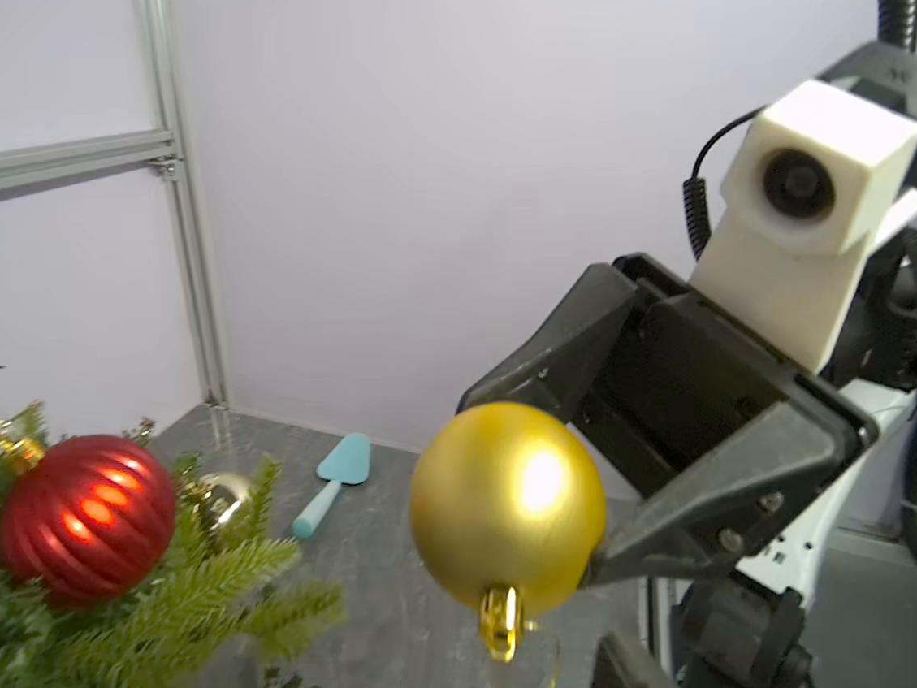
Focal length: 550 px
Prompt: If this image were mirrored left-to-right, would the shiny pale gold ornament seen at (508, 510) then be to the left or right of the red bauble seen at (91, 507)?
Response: left

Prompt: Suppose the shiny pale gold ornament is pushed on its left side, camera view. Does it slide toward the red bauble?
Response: no

